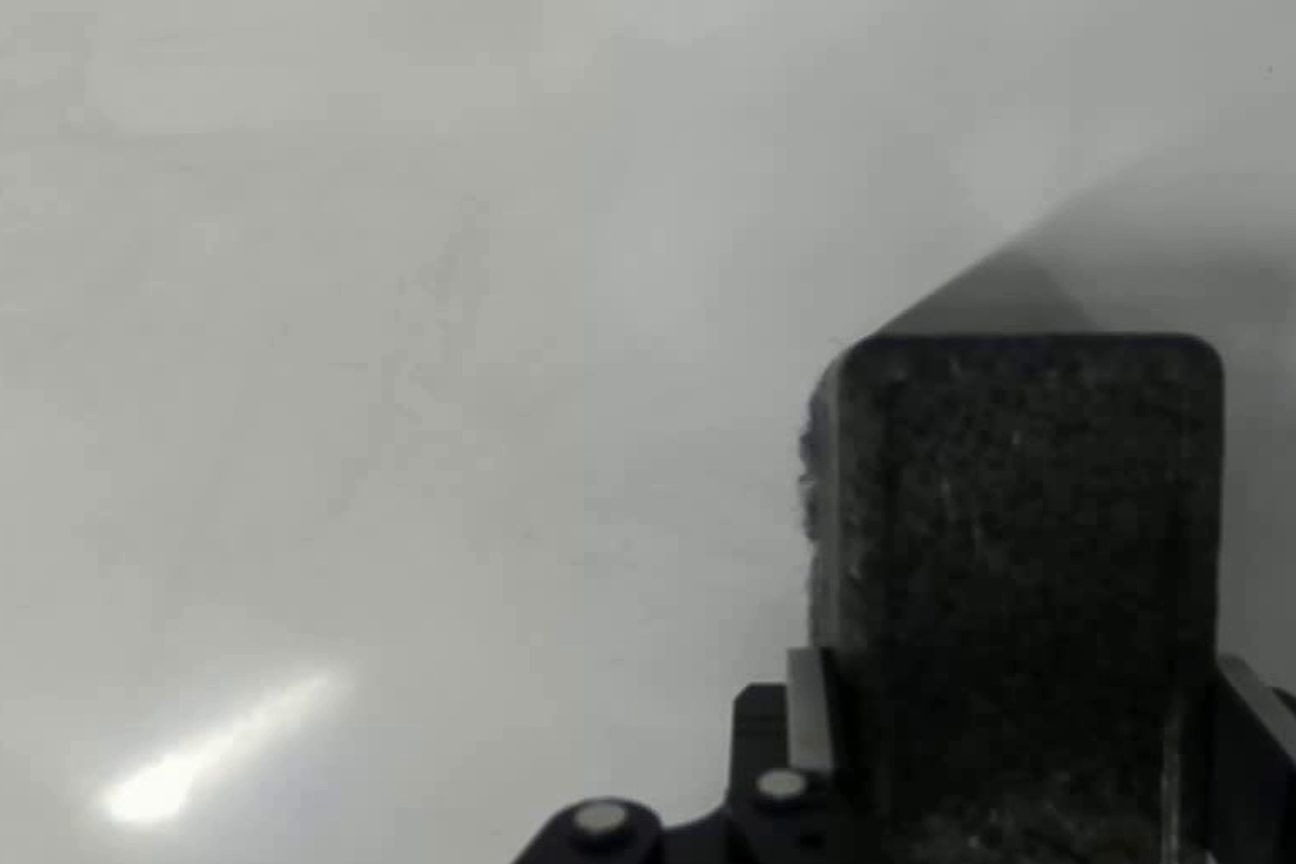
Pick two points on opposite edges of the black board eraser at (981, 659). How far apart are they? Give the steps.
Physical span ≈ 4.9 cm
Edge pixels: (831, 659), (1212, 659)
Span in pixels = 1212 − 831 = 381 px
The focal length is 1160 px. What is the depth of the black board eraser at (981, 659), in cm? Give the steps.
Depth = focal length × physical span ÷ span in pixels = 1160 × 4.9 ÷ 381 = 14.9 cm
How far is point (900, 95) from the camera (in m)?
0.171
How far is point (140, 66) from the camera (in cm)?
16.2
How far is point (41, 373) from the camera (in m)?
0.165
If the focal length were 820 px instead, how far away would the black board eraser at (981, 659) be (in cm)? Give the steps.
Depth = focal length × physical span ÷ span in pixels = 820 × 4.9 ÷ 381 = 10.5 cm
